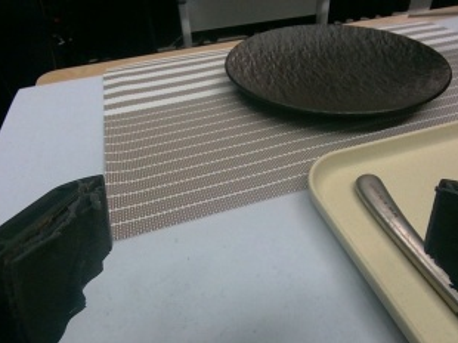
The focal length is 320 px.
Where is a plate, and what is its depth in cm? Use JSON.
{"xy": [337, 70], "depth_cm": 32.8}
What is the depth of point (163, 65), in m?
0.38
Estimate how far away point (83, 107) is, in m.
0.31
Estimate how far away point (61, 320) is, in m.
0.07
